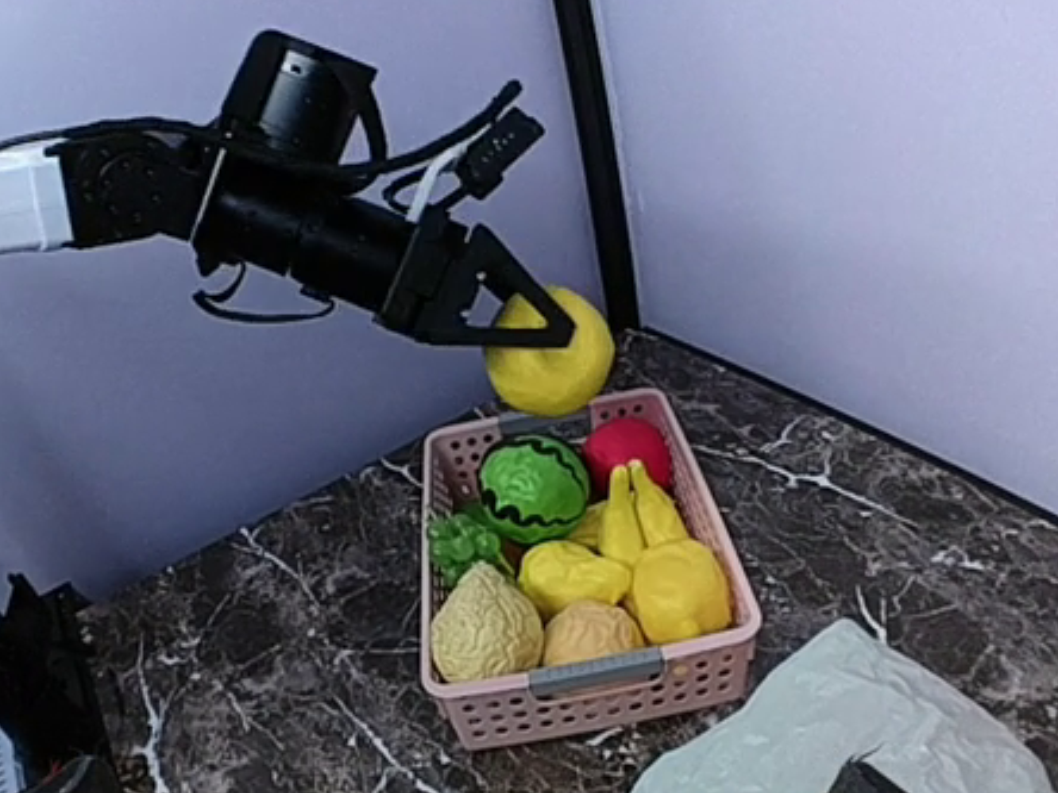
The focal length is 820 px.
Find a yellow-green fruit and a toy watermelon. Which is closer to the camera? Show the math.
Yellow-green fruit: pixel (487, 629), depth ≈ 47.2 cm
Toy watermelon: pixel (534, 482), depth ≈ 56.9 cm
Compare the depths: 47.2 < 56.9
Answer: yellow-green fruit
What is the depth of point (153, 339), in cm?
72.6
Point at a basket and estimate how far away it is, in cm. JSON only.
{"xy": [542, 703], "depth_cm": 47.9}
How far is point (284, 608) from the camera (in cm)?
67.6
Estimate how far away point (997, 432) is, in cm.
60.2
